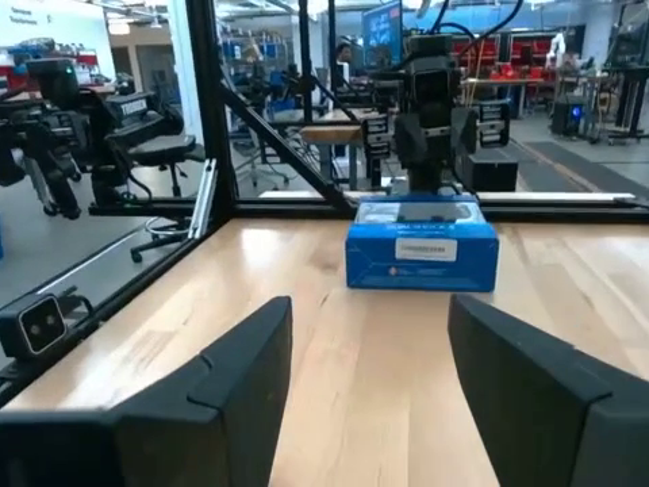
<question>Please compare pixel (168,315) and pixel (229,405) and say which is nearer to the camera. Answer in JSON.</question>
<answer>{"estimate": "pixel (229,405)"}</answer>
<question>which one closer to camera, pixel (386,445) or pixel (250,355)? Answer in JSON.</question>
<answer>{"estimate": "pixel (250,355)"}</answer>
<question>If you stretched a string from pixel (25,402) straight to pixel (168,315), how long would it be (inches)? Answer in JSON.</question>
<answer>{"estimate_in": 6.0}</answer>
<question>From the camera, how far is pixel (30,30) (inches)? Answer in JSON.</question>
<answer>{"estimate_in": 160.0}</answer>
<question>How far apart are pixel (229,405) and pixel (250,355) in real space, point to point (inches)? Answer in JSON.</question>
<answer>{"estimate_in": 0.5}</answer>
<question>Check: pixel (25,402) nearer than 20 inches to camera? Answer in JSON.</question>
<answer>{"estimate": true}</answer>
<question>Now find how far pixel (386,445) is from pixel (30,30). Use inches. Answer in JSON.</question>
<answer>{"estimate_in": 200.5}</answer>
